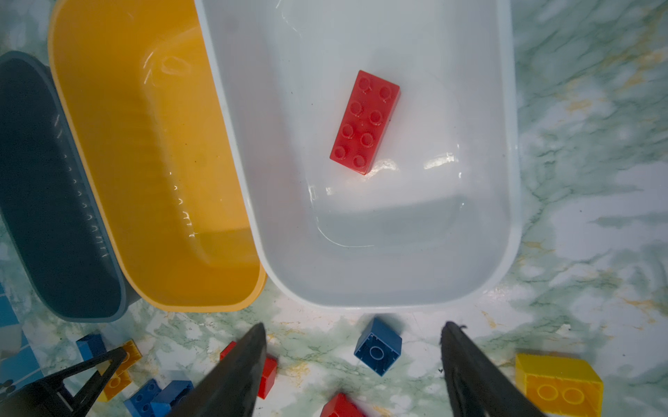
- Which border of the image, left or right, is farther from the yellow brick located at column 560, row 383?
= left
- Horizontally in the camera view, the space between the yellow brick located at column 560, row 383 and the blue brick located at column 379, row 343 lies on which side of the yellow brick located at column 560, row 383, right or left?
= left
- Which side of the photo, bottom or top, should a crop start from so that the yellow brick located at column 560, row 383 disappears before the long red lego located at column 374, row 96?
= bottom
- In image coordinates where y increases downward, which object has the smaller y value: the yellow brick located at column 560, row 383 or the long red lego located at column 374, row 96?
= the long red lego
